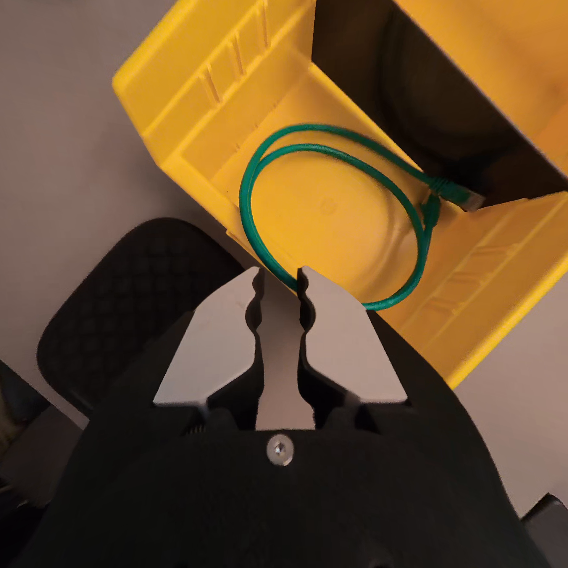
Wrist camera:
Is distance camera to the black divider at 430,92 smaller than 0.3 metres? yes
Work out how far the yellow bin at 190,101 is from the camera's viewpoint. (Unit: m) No need to be exact. Number only. 0.14
Does the camera see the spot at 227,384 from a shorter distance than the spot at 339,115? yes
Is the black chair seat at 129,292 or the spot at 497,177 the nearer one? spot at 497,177
Is the spot at 139,376 in excess of 0.1 metres from the lens? no
what depth is the spot at 135,154 at
(Unit: m) No need to be exact. Number only. 0.21
